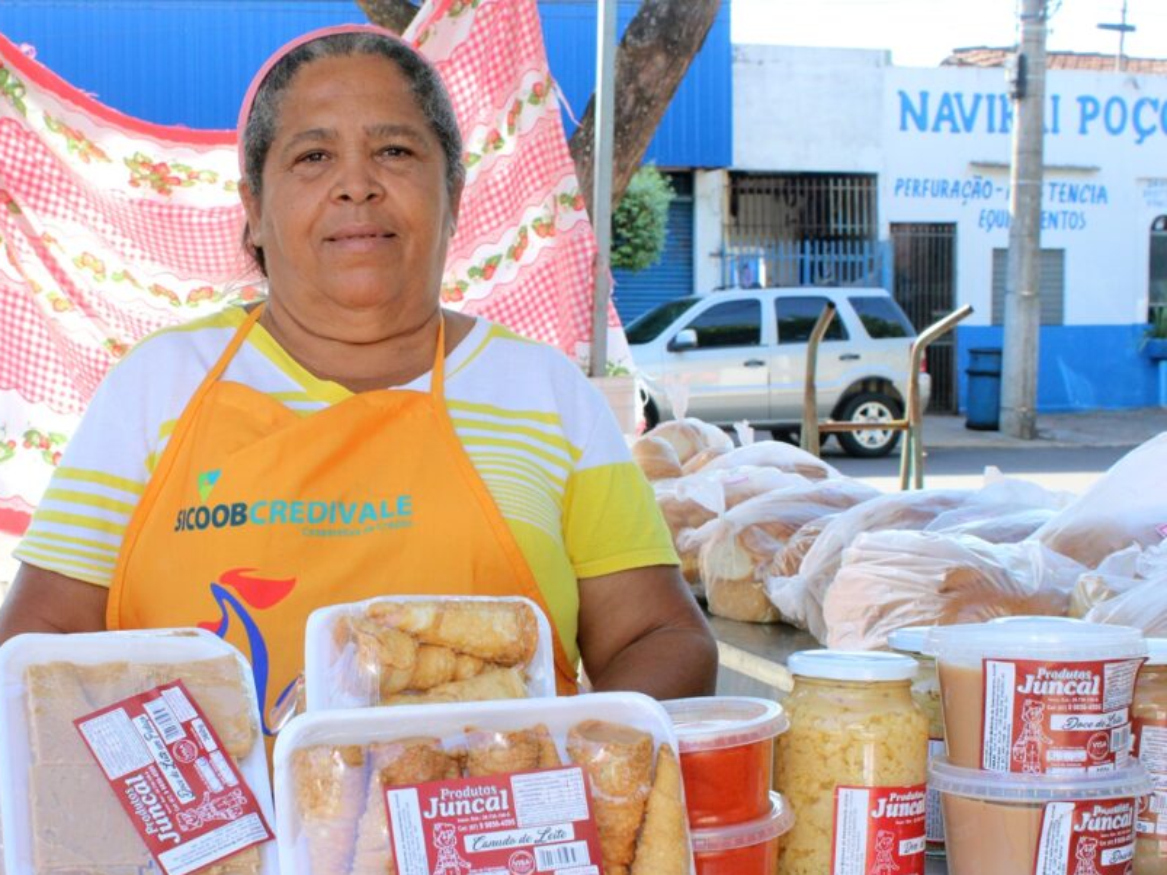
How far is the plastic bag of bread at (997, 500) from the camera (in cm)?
356.4
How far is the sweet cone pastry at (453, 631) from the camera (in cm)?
160.4
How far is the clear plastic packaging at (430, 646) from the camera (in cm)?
158.6
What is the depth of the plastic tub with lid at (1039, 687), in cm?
156.2
